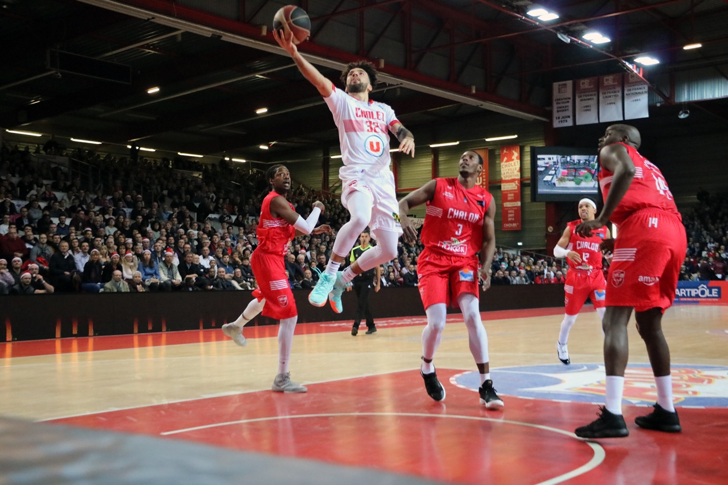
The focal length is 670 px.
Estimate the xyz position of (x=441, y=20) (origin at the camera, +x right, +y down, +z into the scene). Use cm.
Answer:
(272, -781, 2364)

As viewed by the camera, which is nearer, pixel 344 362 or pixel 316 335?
pixel 344 362

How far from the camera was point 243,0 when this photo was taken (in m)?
16.8

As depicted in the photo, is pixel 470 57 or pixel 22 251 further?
pixel 470 57

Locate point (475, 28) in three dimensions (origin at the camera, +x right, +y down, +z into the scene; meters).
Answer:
(3.99, -7.71, 24.22)

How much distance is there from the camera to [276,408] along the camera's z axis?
226 inches

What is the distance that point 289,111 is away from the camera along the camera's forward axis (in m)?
30.3

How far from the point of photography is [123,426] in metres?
4.98

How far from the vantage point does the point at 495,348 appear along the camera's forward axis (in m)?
10.9

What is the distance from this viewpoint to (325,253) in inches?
822

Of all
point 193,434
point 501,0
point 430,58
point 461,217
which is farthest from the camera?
point 430,58

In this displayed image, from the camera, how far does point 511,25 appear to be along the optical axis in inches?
1024

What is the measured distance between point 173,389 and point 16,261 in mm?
7891

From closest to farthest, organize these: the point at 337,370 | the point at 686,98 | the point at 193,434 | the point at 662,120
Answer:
the point at 193,434
the point at 337,370
the point at 686,98
the point at 662,120

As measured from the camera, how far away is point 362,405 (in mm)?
5805

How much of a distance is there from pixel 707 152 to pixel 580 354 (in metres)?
28.8

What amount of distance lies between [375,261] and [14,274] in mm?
9533

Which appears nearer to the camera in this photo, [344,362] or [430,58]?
[344,362]

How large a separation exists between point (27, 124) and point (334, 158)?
15545mm

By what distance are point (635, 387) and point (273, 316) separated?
3646mm

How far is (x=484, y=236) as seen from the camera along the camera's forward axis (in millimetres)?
6375

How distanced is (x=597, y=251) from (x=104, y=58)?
19452 millimetres

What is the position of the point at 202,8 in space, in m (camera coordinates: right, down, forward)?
(-3.85, -5.57, 16.02)
